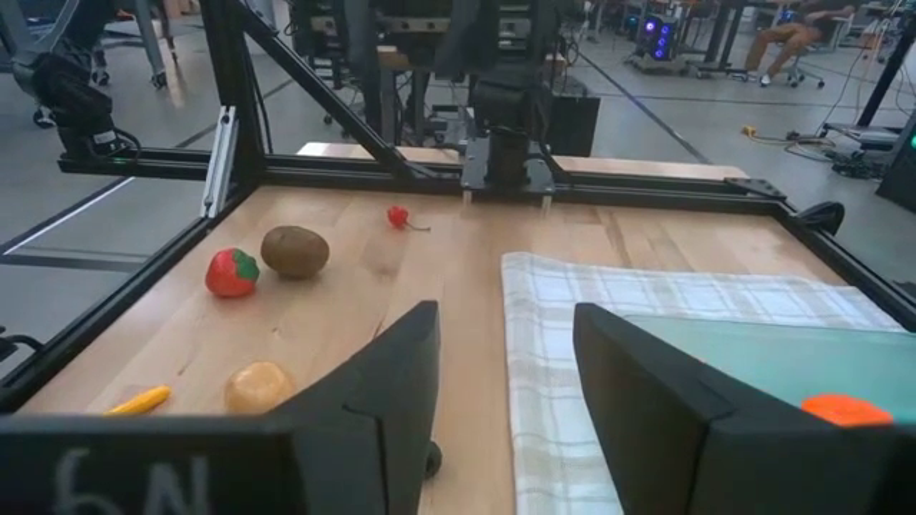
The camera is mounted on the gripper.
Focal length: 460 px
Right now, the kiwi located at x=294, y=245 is 372 mm from the gripper tips.
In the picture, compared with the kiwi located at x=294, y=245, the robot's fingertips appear lower.
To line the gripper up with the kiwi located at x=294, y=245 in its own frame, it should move 166 mm left and 92 mm down.
